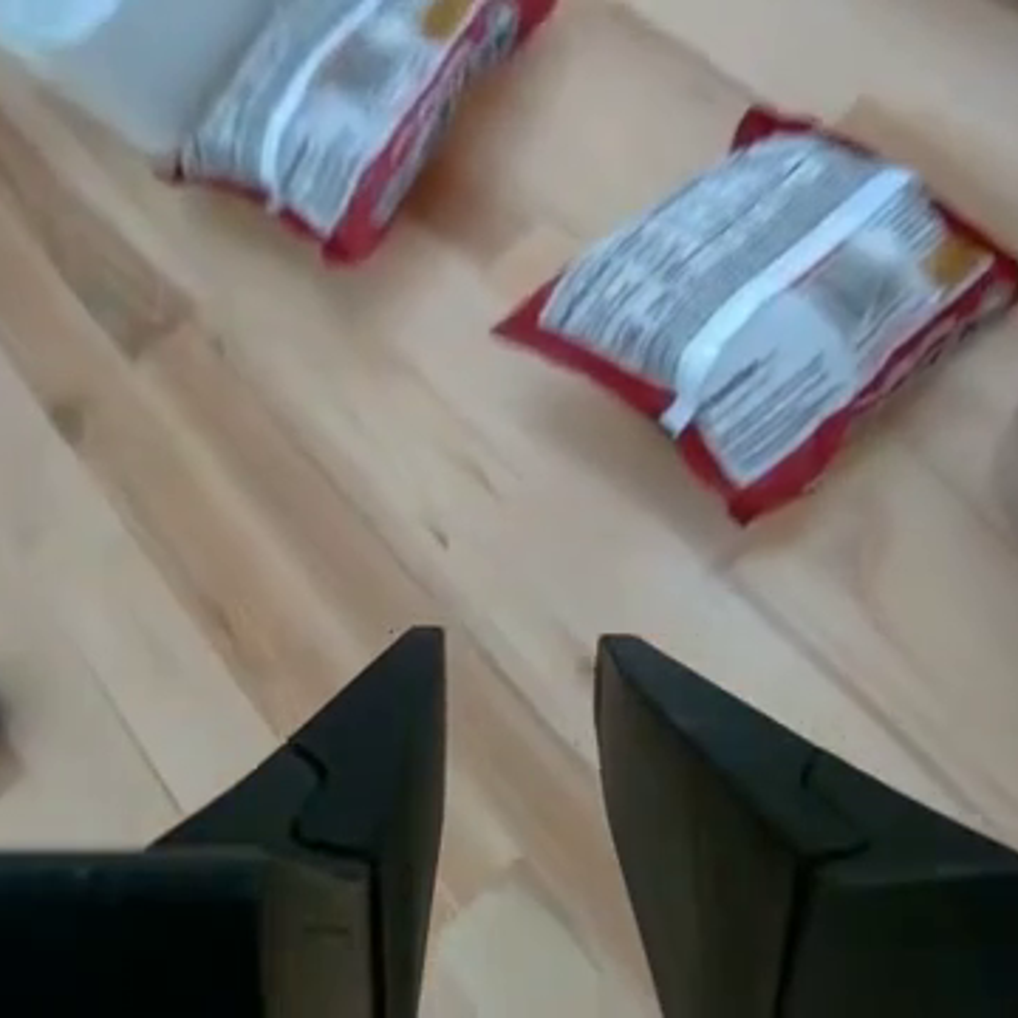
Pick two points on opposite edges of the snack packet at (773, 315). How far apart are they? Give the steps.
Actual size ≈ 9.5 cm
Edges: (670, 199), (862, 414)
Size in the image = sqrt((862 - 670)^2 + (414 - 199)^2) = 288 px
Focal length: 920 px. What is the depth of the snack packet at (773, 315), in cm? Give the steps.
Distance from the camera = focal length * actual size / size in the image = 920 * 9.5 / 288 = 30.3 cm
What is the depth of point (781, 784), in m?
0.068
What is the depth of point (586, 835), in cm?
30.0
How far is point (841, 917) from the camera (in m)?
0.053
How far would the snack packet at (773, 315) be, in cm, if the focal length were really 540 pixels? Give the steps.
Distance from the camera = focal length * actual size / size in the image = 540 * 9.5 / 288 = 17.8 cm
